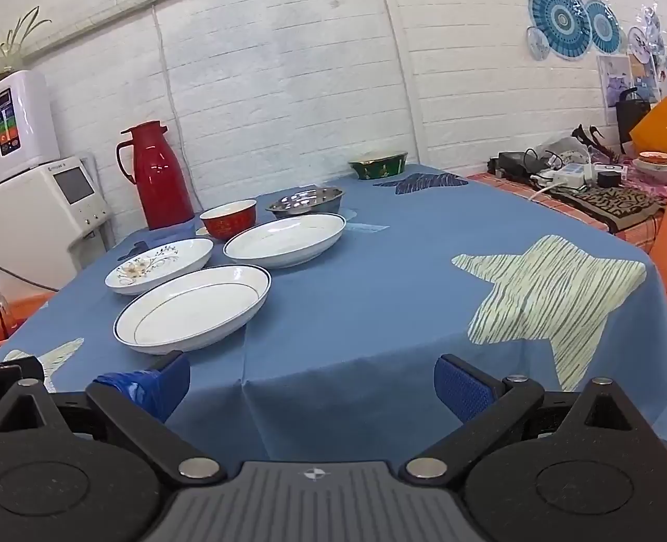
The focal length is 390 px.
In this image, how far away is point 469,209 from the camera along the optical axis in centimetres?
58.0

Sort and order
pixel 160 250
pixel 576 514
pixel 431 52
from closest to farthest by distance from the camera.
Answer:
pixel 576 514 < pixel 160 250 < pixel 431 52

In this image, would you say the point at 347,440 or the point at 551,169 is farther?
the point at 551,169

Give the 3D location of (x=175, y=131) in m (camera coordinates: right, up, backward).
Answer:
(-0.455, 0.404, -1.007)

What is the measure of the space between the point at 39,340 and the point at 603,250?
2.393ft

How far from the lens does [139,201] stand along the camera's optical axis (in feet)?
3.469

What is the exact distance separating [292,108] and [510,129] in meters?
0.711

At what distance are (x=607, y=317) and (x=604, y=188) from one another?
2.419 feet

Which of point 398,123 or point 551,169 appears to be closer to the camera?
point 551,169

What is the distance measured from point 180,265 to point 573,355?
56.1 cm

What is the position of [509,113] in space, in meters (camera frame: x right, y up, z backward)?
(0.583, 0.511, -1.106)

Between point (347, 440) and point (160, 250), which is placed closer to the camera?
point (347, 440)

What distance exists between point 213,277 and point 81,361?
0.192 meters

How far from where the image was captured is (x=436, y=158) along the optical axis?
3.713ft

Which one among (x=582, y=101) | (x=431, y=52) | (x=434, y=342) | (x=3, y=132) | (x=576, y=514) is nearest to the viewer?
(x=576, y=514)

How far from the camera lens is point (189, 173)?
1.055 m

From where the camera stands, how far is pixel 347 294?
1.312ft

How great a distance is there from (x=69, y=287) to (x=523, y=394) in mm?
792

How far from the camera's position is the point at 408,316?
13.21 inches

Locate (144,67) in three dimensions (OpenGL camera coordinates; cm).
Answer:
(-54.8, 59.3, -92.2)

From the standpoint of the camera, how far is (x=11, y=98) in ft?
2.263

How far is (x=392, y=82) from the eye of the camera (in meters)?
1.037

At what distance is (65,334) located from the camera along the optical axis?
43.5 centimetres
